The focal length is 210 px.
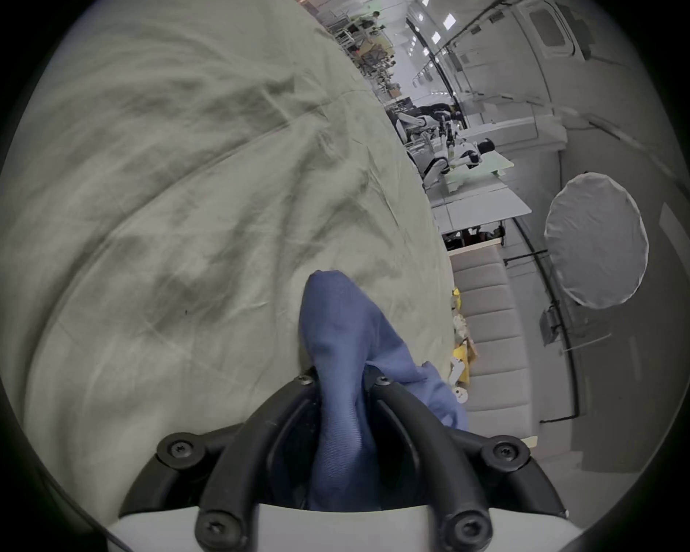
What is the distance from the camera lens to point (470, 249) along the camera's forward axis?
1.19 metres

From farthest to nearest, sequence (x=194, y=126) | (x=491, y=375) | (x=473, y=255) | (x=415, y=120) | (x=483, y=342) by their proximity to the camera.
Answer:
(x=415, y=120) > (x=473, y=255) > (x=483, y=342) > (x=491, y=375) > (x=194, y=126)

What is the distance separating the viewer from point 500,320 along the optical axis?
2.702 feet

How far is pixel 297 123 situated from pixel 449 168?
2997 millimetres

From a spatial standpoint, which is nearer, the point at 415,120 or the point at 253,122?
the point at 253,122

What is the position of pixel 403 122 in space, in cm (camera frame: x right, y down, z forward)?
(108.8, -285.4, 308.6)

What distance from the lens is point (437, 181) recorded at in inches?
147.40

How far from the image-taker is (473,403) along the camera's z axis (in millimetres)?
667

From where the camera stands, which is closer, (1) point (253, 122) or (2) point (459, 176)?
(1) point (253, 122)

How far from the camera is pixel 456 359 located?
641 mm

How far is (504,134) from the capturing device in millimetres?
3617

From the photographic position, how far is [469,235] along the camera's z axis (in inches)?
143.34

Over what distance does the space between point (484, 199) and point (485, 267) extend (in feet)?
8.22

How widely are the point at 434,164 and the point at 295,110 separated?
296.1 centimetres

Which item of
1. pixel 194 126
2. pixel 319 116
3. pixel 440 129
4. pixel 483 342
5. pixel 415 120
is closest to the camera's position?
pixel 194 126

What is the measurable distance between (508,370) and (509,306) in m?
0.33

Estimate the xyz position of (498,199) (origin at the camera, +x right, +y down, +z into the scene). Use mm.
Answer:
(2395, -1208, 2547)

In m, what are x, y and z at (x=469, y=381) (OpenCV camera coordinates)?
(0.555, 0.467, 0.740)

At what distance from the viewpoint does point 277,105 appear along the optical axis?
16.9cm

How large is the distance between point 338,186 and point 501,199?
3.49m

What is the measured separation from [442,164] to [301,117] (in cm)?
292.1

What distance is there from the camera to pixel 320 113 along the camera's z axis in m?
0.24

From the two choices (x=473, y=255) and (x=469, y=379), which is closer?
(x=469, y=379)
